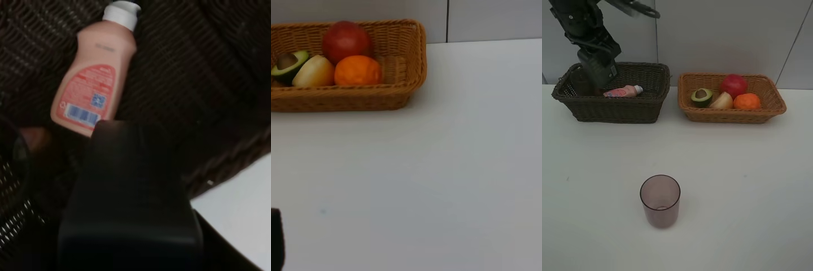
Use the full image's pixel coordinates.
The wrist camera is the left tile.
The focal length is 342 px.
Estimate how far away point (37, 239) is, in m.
0.10
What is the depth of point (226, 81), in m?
0.29
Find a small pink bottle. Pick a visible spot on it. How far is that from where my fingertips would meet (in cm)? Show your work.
Where the fingertips would meet: at (125, 221), depth: about 12.4 cm
Small pink bottle: at (96, 90), depth: about 28.0 cm
Ahead = object depth - fingertip depth = 28.0 - 12.4 = 15.6 cm
Right of the fingertips: about -2.0 cm
Down from the fingertips: about -6.9 cm
Straight-line distance = sqrt(ahead^2 + right^2 + down^2) = sqrt(15.6^2 + (-2.0)^2 + (-6.9)^2) = 17.2 cm
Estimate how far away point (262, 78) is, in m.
0.28
